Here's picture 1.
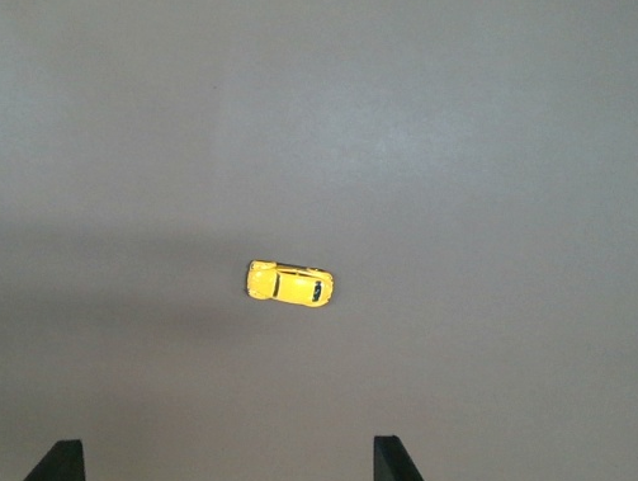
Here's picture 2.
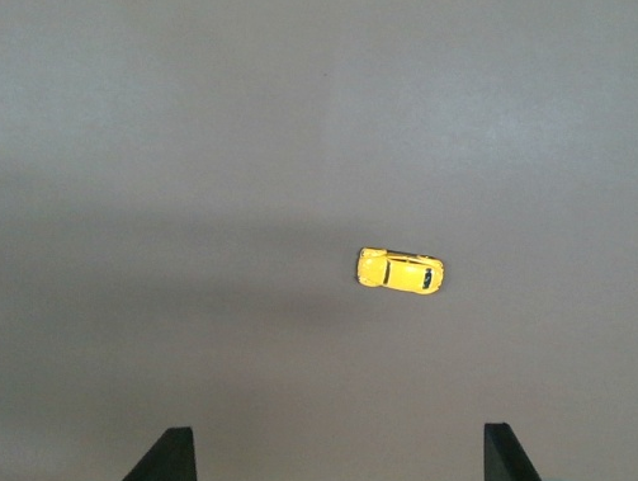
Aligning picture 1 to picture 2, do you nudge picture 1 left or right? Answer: right
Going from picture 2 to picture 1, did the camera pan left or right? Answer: right
